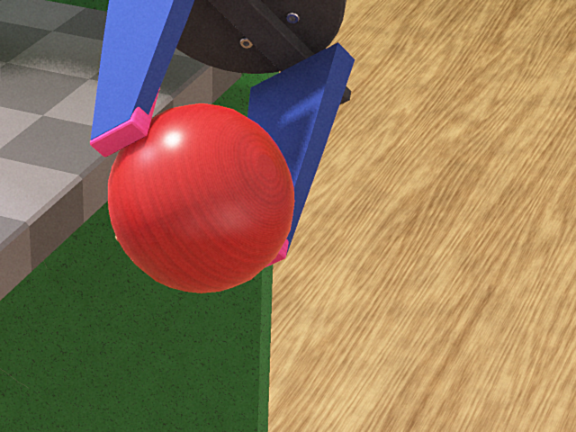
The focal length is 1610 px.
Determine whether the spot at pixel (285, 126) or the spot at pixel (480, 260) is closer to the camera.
spot at pixel (285, 126)
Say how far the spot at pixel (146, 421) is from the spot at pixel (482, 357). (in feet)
3.3
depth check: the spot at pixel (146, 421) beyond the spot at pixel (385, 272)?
No
